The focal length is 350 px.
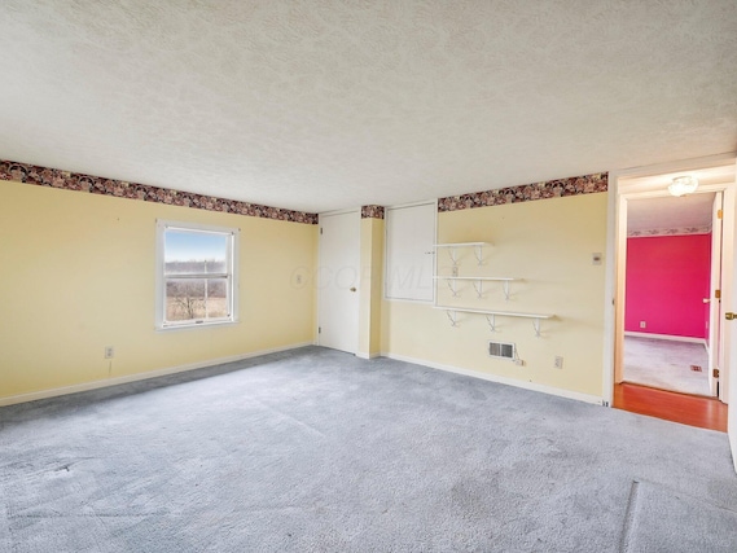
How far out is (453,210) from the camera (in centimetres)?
449

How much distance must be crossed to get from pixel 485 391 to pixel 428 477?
181 centimetres

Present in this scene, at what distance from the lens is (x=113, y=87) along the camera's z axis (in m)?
1.90

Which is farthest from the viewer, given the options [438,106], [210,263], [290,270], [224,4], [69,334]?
[290,270]

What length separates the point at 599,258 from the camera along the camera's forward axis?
344 centimetres

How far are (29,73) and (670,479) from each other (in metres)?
4.24

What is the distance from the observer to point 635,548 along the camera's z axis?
1606mm

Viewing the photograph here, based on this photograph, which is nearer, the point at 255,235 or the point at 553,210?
the point at 553,210

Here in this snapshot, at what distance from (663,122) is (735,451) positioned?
2.15 m

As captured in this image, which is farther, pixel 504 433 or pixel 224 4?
pixel 504 433

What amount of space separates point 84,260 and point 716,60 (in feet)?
16.4

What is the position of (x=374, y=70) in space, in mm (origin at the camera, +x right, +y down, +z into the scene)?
(32, -996, 1708)

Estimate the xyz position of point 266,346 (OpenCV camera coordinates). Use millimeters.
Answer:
(-1533, 1048, 5310)

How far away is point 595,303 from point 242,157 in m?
3.57

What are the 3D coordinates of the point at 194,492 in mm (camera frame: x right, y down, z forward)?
(-975, 1216, 1992)

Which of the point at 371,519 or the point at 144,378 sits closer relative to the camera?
the point at 371,519

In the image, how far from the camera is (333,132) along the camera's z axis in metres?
2.46

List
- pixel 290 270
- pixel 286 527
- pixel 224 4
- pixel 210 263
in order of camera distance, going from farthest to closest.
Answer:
pixel 290 270, pixel 210 263, pixel 286 527, pixel 224 4

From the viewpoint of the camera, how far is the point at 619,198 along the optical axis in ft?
12.8

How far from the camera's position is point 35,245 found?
3366mm

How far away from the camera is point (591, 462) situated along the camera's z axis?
7.69 feet

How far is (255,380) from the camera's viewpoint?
13.3 ft

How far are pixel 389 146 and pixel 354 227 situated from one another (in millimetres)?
2674
